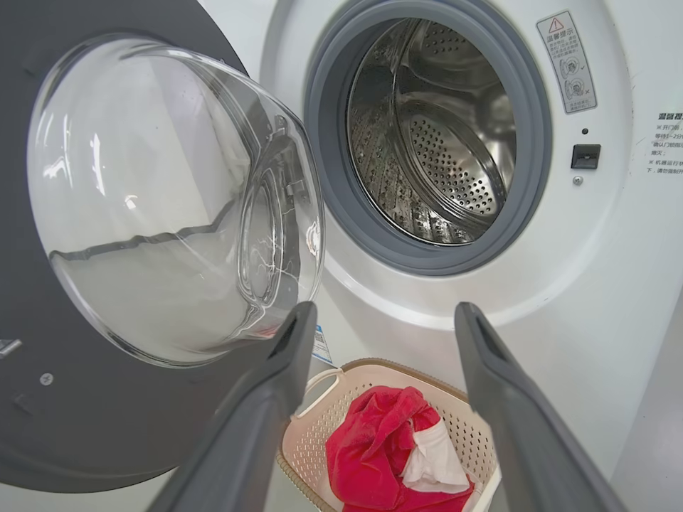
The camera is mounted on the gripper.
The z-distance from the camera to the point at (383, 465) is 17 in.
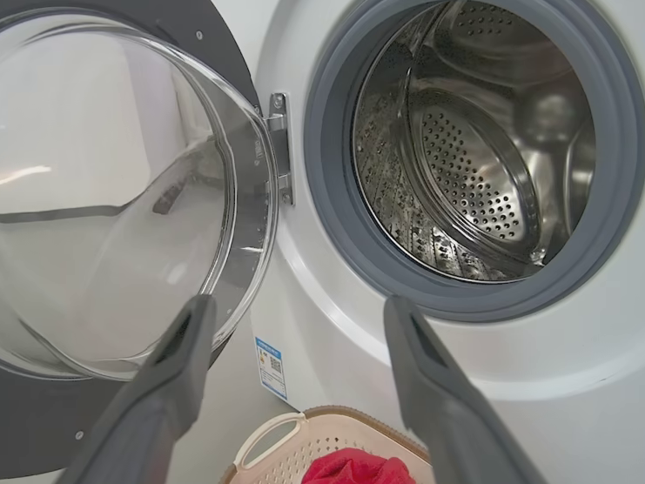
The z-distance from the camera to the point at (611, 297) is 14 in.
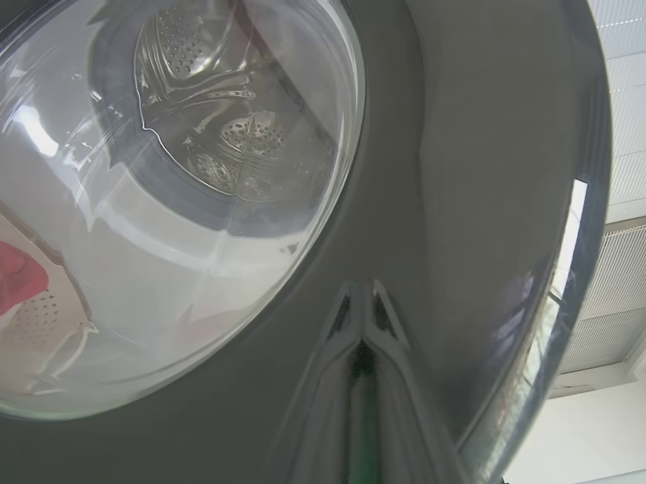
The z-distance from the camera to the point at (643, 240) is 63 in.
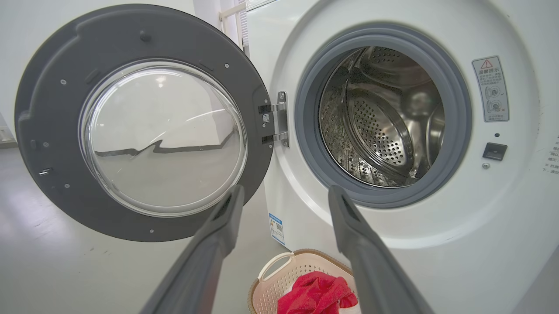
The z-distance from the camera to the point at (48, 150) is 13 in.
